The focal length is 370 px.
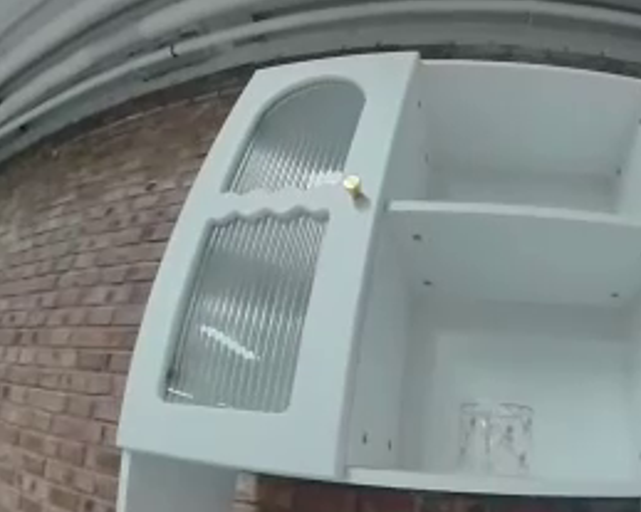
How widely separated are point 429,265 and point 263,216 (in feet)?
0.797

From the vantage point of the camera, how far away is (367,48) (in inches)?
52.54

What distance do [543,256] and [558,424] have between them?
274mm

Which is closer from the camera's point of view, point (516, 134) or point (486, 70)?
point (486, 70)

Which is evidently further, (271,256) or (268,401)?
(271,256)

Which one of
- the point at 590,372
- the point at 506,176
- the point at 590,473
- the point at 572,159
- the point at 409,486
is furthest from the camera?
the point at 506,176

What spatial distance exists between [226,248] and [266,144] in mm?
186

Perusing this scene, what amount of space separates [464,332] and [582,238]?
268mm

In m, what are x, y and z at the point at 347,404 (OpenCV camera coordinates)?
(0.020, 0.144, 0.360)

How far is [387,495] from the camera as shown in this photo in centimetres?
56.5

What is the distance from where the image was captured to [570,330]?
1.722 ft

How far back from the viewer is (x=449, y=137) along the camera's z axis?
2.401 feet

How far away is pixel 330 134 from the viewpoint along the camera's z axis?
0.585 metres

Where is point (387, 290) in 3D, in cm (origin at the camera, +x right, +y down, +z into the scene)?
(8.6, 4.4, 50.3)

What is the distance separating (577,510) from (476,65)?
2.586 ft

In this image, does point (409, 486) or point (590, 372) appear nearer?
point (409, 486)

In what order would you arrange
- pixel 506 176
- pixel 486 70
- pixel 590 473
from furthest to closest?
pixel 506 176 > pixel 486 70 > pixel 590 473

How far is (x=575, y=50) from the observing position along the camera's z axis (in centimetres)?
105.2

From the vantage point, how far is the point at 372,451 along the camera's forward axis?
42.1cm

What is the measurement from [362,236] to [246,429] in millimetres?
244

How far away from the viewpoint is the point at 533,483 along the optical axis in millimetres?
257

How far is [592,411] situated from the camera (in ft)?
1.448

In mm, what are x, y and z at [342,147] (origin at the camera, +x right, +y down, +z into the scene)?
(26, -151, 557)
